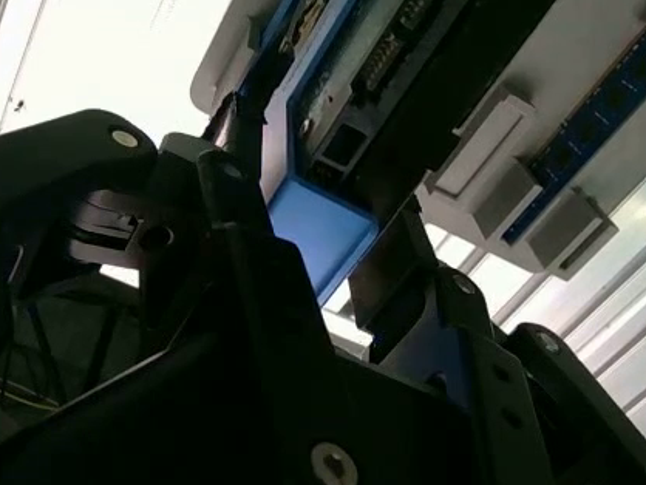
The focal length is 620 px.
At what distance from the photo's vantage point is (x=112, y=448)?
2.48 inches

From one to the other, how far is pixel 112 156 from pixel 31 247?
0.062 feet

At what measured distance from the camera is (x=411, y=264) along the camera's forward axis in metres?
0.129

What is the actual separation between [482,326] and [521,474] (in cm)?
3.9

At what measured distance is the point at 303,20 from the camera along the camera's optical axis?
18.9cm

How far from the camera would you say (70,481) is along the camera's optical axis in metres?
0.058

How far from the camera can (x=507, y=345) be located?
12.2 centimetres

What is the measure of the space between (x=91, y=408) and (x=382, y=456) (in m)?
0.036

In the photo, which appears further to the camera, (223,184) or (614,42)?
(614,42)

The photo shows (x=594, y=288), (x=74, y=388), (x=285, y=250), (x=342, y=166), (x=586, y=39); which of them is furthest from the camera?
(x=74, y=388)

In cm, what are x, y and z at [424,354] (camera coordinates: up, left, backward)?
(-2.0, -1.8, -11.1)

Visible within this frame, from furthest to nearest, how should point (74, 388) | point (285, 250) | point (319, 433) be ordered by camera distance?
point (74, 388)
point (285, 250)
point (319, 433)

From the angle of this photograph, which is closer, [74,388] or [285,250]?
[285,250]

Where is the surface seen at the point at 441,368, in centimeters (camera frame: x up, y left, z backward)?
(-2.0, -1.9, -10.3)

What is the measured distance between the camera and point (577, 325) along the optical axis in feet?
1.213

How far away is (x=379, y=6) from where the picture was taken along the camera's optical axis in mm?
119

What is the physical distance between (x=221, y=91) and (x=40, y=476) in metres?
0.220

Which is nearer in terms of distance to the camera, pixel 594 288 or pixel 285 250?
pixel 285 250

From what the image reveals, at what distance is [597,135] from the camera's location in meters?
0.266

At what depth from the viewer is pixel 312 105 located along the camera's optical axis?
133 millimetres

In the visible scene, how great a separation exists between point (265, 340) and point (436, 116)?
0.061 metres

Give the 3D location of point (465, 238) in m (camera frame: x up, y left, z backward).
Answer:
(0.002, -0.072, -0.320)

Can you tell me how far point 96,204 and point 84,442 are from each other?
0.151ft
